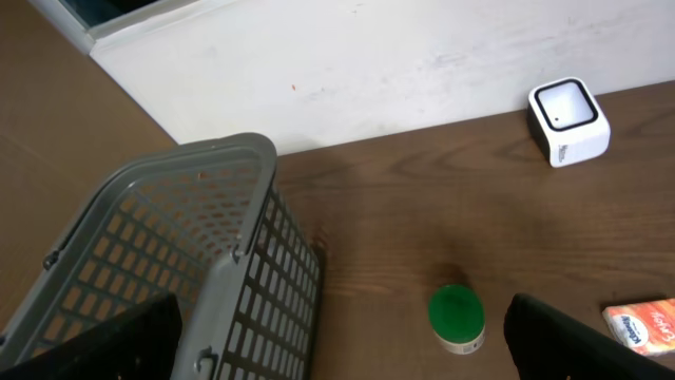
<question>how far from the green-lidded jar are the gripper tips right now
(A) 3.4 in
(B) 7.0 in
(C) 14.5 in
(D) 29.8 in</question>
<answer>C</answer>
